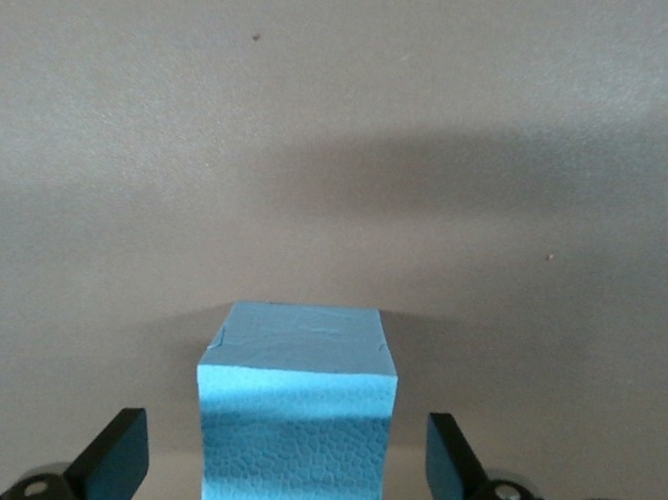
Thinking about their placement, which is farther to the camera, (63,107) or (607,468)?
(607,468)

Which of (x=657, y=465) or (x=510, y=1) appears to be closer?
(x=510, y=1)

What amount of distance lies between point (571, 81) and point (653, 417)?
0.473 feet

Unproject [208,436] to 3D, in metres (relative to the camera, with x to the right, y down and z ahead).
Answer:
(-0.037, 0.055, 0.136)

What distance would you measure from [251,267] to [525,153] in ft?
0.374

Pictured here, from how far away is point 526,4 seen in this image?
0.564 feet

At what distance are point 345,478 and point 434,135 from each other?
0.404 feet

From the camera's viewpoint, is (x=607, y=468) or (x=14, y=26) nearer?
(x=14, y=26)

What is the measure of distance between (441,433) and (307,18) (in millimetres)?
146

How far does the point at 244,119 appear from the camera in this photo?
0.586 feet

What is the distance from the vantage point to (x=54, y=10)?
171 mm

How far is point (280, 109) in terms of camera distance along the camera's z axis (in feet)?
0.584

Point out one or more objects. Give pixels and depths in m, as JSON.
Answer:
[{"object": "blue block", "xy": [292, 446], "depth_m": 0.137}]

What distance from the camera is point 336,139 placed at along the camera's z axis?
18.0cm

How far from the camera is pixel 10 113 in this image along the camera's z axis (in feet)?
0.582

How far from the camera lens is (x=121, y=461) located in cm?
12.8

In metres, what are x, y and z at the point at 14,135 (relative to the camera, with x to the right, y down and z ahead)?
(-0.124, -0.044, 0.179)

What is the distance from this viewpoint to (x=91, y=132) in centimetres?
17.9
